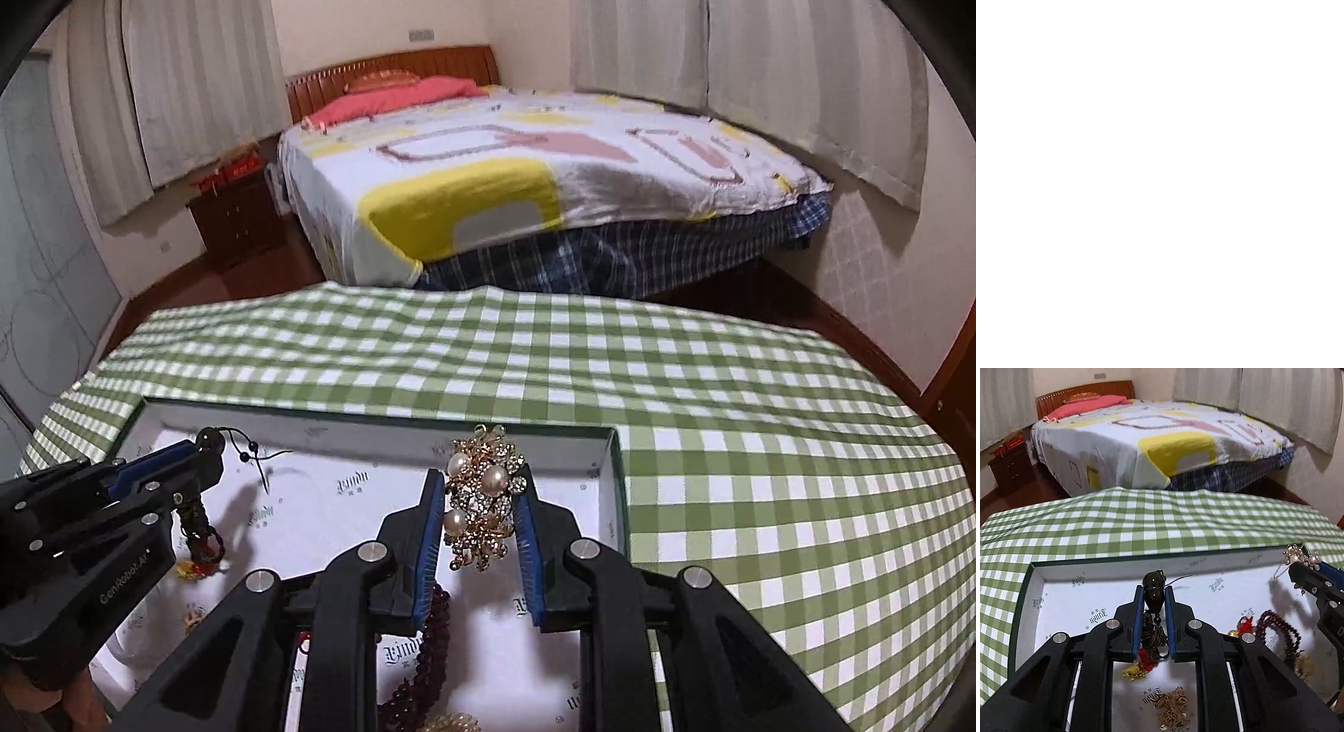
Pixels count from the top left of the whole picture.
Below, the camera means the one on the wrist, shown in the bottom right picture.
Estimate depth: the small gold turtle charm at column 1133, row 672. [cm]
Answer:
11.8
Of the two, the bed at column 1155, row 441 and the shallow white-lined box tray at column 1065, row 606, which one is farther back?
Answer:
bed
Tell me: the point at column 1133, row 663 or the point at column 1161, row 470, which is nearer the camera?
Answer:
point at column 1133, row 663
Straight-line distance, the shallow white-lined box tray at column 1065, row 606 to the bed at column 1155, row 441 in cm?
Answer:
31.5
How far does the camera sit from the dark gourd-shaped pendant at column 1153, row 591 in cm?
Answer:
11.8
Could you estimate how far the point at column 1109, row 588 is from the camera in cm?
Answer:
16.9
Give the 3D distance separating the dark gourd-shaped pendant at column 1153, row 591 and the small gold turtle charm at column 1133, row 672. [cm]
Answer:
7.6
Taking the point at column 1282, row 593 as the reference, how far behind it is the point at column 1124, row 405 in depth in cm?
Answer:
103.1
